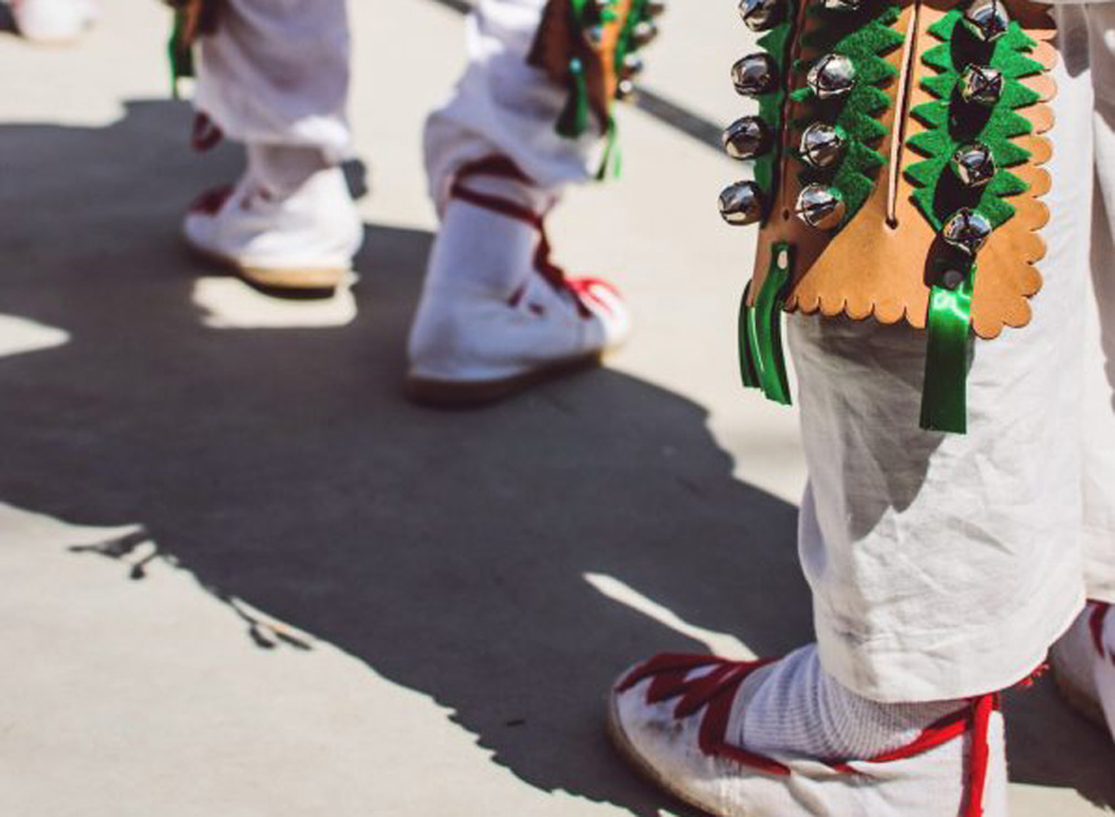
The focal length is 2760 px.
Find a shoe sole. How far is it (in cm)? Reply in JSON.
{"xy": [489, 388], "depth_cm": 252.5}
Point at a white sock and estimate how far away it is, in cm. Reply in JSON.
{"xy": [825, 715], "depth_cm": 182.4}
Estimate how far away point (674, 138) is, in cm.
340.7
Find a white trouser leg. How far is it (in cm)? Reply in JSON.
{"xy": [952, 502], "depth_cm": 168.6}
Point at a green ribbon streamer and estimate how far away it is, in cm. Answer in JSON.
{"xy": [947, 358], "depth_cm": 160.2}
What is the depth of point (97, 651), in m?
2.04
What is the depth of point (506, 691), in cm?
201.9
